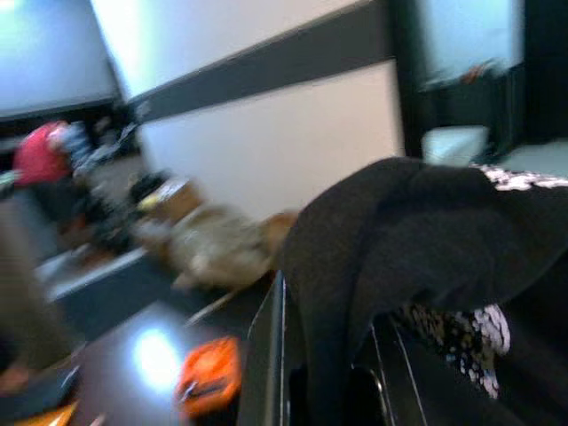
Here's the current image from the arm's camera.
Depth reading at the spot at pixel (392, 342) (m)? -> 0.067 m
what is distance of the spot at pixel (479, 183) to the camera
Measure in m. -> 0.087 m
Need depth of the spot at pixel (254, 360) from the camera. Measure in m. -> 0.066 m
